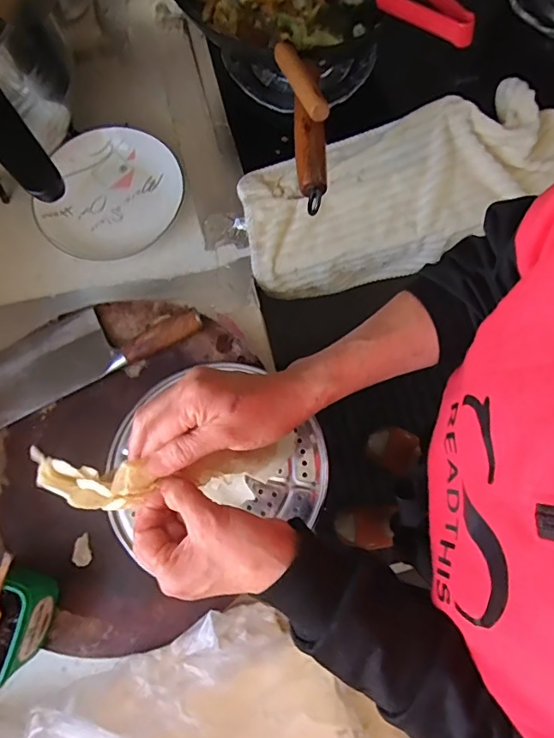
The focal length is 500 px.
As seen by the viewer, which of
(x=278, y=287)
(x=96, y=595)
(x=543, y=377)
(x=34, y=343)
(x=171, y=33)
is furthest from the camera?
(x=171, y=33)

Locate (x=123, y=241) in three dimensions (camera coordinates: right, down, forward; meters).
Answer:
(-0.210, -0.179, 0.710)

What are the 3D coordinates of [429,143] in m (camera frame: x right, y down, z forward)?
(0.215, -0.319, 0.671)

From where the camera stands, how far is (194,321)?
23.89 inches

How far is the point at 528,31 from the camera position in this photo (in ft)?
2.389

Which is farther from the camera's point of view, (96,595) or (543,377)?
(96,595)

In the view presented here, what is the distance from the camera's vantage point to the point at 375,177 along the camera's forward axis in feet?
2.258

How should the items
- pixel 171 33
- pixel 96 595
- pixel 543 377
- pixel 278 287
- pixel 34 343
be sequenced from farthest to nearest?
pixel 171 33, pixel 278 287, pixel 34 343, pixel 96 595, pixel 543 377

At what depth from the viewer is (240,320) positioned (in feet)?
2.208

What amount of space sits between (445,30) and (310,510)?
21.70 inches

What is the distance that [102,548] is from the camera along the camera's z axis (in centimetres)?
58.7

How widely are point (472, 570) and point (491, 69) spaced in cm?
81.3

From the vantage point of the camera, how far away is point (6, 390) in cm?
63.3

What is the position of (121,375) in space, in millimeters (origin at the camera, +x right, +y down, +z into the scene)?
(-186, 6, 625)

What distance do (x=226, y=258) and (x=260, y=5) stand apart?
322 mm

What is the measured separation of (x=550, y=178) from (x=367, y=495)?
0.948 m

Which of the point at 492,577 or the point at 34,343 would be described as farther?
the point at 34,343

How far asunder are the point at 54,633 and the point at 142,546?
0.309m

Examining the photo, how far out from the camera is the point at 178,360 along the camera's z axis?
62.5 cm

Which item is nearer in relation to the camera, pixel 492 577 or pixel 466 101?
pixel 492 577

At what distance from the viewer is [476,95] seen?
76.9 centimetres

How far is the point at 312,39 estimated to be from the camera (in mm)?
629

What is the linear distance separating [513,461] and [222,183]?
0.586 m
